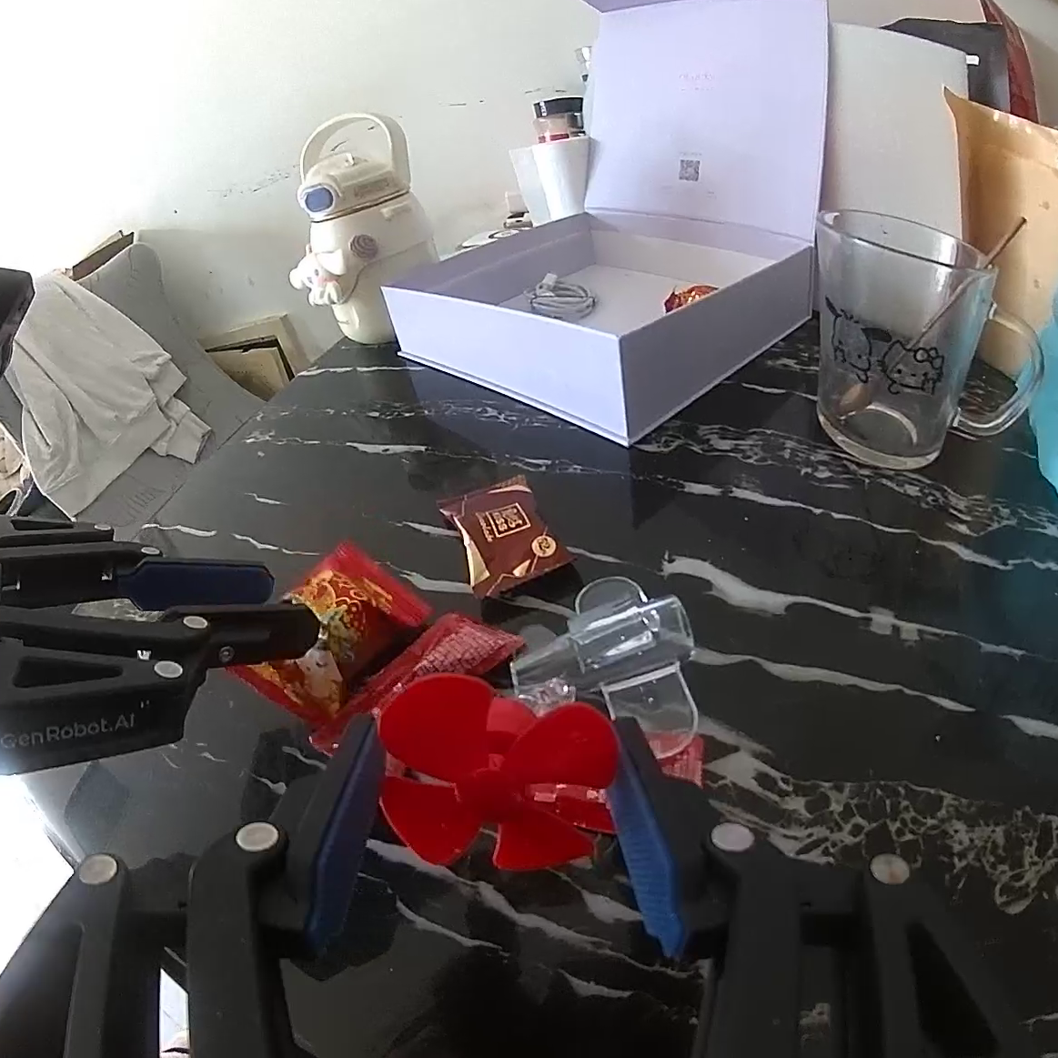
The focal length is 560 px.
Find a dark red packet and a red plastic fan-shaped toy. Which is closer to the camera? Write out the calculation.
Dark red packet: pixel (511, 545), depth ≈ 22.2 cm
Red plastic fan-shaped toy: pixel (446, 725), depth ≈ 10.7 cm
Comparison: 10.7 < 22.2
Closer to the camera: red plastic fan-shaped toy
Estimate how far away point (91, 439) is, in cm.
72.5
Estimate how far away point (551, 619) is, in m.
0.20
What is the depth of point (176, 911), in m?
0.06
